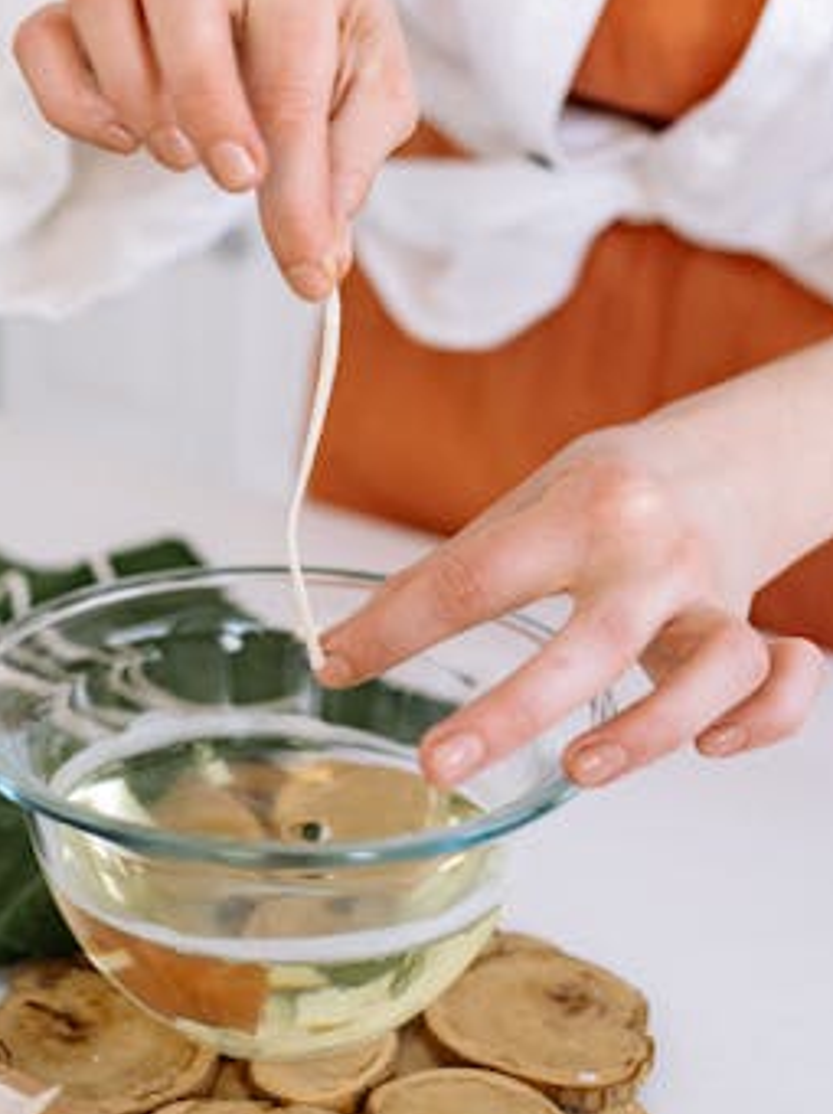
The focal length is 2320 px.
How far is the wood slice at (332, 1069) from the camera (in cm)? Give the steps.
Endpoints: (247, 1082), (398, 1049)
Physical size ~ 4.3 cm
Apparent size = sqrt((398 - 247)**2 + (1082 - 1049)**2) = 155 px
Distance = focal length * physical size / apparent size = 2320 * 4.3 / 155 = 64.4 cm
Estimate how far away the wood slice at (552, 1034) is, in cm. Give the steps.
Endpoints: (454, 984), (653, 1066)
Physical size ~ 6.3 cm
Apparent size = sqrt((653 - 454)**2 + (1066 - 984)**2) = 215 px
Distance = focal length * physical size / apparent size = 2320 * 6.3 / 215 = 68.0 cm
